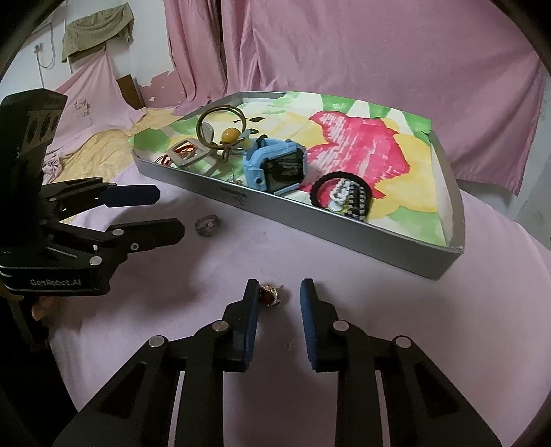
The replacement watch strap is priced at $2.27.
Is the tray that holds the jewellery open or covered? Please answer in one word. Open
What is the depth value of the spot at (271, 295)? 11.9cm
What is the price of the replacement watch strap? The replacement watch strap is priced at $2.27.
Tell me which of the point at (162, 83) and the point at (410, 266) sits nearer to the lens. the point at (410, 266)
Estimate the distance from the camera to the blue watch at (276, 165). 15.5cm
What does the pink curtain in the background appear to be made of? Fabric
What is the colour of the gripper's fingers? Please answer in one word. Black
